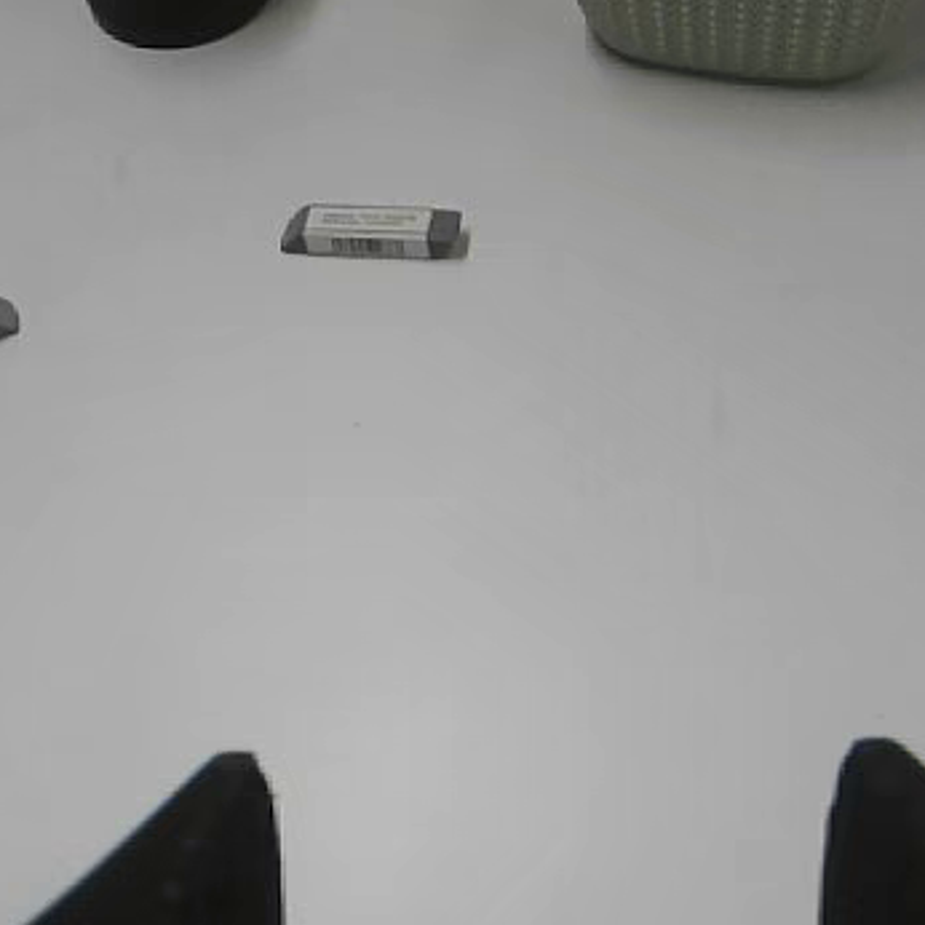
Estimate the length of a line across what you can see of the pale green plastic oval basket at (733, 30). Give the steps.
Physical span ≈ 11.1 cm
Edge pixels: (594, 33), (896, 33)
Span in pixels = 896 − 594 = 302 px
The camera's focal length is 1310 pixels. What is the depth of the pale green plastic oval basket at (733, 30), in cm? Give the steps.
Depth = focal length × physical span ÷ span in pixels = 1310 × 11.1 ÷ 302 = 48.1 cm
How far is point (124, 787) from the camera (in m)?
0.36
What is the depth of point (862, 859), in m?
0.11
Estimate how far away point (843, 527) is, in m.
0.39
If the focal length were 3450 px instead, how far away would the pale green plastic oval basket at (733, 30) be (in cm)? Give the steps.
Depth = focal length × physical span ÷ span in pixels = 3450 × 11.1 ÷ 302 = 126.8 cm
